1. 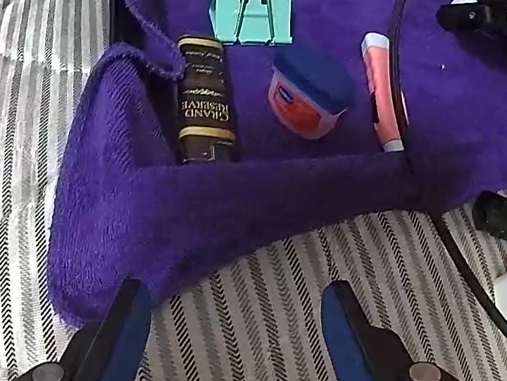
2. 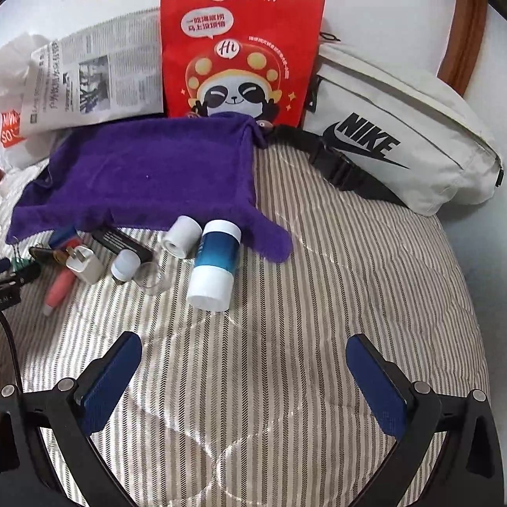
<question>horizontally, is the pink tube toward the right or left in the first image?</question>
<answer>right</answer>
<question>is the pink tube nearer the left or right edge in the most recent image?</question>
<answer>left</answer>
